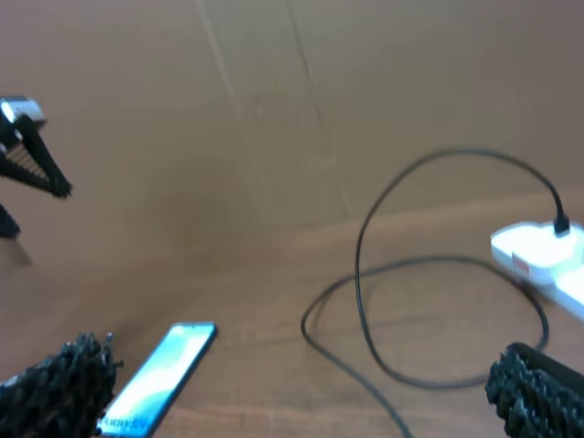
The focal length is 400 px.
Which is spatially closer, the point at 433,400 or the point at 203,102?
the point at 433,400

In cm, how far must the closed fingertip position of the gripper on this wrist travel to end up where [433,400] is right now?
29.4

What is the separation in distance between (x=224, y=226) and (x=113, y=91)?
0.31 meters

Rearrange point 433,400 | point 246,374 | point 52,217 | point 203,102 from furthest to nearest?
point 52,217, point 203,102, point 246,374, point 433,400

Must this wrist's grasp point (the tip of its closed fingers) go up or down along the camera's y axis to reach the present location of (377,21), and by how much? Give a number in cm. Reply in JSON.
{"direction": "up", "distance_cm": 30.9}

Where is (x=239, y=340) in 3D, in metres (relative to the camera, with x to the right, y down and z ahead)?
(-0.065, 0.151, 0.495)

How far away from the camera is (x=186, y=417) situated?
410 mm

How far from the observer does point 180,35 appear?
634 millimetres

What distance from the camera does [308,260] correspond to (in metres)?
0.61

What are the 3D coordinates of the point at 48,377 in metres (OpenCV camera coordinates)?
(-0.045, 0.029, 0.075)

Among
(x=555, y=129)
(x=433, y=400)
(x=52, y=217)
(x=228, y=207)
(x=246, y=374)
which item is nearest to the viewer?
(x=433, y=400)

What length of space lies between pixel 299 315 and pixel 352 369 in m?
0.12

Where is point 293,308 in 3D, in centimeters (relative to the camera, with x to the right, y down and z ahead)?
(0.3, 11.6, 51.5)

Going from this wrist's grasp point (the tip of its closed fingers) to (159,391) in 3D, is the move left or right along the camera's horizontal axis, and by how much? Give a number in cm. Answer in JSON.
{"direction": "left", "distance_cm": 15.1}

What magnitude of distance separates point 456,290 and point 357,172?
0.892 ft

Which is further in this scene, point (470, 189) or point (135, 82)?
point (135, 82)

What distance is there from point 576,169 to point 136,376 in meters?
0.65

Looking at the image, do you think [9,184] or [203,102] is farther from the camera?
[9,184]

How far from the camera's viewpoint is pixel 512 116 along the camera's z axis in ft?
1.77

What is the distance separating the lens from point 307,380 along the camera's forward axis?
40.1cm

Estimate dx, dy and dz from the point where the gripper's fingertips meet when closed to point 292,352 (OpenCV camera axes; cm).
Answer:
(-0.3, 11.5, 35.0)

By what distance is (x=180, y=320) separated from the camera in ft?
1.88

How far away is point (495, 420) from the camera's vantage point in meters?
0.30

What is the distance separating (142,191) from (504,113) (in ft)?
2.16

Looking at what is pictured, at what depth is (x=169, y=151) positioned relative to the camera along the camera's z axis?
29.20 inches

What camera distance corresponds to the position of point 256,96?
0.64 meters

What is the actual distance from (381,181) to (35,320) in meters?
0.66
